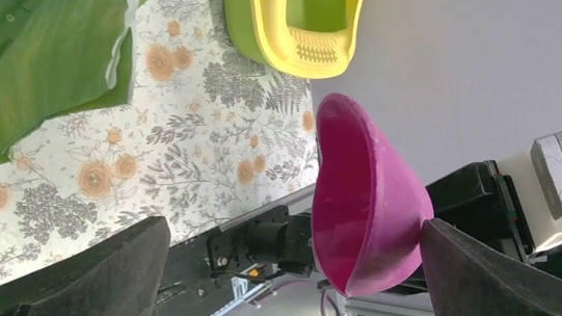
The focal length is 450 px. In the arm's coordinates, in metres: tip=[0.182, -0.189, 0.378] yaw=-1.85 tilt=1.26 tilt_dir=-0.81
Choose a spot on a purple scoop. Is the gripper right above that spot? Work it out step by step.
Purple scoop: at (373, 208)
Spot straight below the gripper: (293, 223)
Offset right in the picture ≈ -0.010 m (as if seen from straight overhead; perspective puts the point's pixel right of the landing spot)
Offset up in the picture ≈ 0.005 m
Picture right, in the arm's axes = (cos(yaw), sin(yaw)) = (cos(-1.85), sin(-1.85)) = (-0.276, -0.961)
Picture up, in the arm's axes = (-sin(yaw), cos(yaw)) = (0.961, -0.276)
Move = offset right · picture right + offset up · picture up = -0.010 · (-0.276, -0.961) + 0.005 · (0.961, -0.276) = (0.008, 0.008) m
Goal = tip + move = (0.182, -0.189) + (0.008, 0.008) = (0.190, -0.181) m
Length of the move = √(0.008² + 0.008²) = 0.011 m
Lined up (within 0.02 m)? 0.011 < 0.02, so yes
